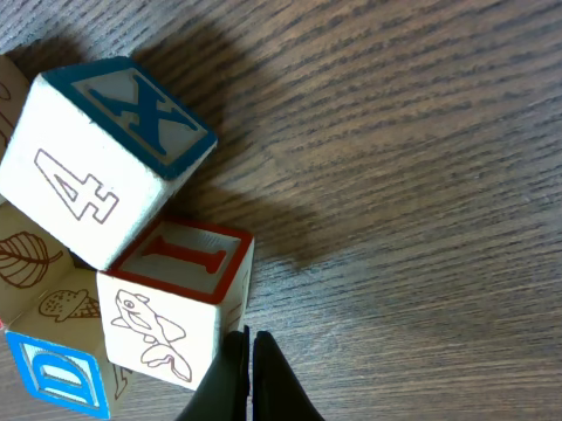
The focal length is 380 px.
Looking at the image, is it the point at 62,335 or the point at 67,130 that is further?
the point at 62,335

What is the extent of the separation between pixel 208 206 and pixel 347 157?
0.128ft

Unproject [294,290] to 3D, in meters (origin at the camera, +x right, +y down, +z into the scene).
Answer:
(0.004, 0.023, 0.111)

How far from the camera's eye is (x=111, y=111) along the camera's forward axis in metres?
0.069

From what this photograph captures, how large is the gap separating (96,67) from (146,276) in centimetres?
4.5

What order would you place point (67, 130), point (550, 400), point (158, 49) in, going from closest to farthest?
point (67, 130) → point (158, 49) → point (550, 400)

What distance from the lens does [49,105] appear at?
6.3cm

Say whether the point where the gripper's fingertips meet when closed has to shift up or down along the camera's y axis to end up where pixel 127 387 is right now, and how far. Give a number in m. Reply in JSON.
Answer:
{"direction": "down", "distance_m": 0.021}

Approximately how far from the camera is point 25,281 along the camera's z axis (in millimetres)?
105

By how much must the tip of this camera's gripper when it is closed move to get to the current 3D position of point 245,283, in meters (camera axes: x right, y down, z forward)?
(-0.002, -0.015, 0.008)

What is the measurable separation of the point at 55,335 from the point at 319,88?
9.5cm

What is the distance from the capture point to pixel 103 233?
74 mm

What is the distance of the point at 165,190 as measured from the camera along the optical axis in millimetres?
68

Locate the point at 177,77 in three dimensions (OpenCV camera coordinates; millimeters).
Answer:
(-24, -31, 87)

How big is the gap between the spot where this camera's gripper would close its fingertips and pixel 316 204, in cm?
4.0

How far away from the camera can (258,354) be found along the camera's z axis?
78 millimetres

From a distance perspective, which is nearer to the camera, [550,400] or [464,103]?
[464,103]

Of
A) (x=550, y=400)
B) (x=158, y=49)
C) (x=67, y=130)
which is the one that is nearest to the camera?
(x=67, y=130)

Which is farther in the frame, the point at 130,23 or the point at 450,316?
the point at 450,316

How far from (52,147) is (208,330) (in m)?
0.049

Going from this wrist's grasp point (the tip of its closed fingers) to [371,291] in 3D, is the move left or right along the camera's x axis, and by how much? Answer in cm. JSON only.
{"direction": "right", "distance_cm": 3.2}

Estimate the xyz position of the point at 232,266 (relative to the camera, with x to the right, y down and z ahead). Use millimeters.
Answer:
(-12, 13, 90)

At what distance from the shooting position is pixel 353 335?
0.375 ft

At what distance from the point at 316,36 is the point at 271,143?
0.083 ft

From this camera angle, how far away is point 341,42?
7.8 centimetres

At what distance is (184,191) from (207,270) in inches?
1.01

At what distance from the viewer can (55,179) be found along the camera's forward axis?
0.071 metres
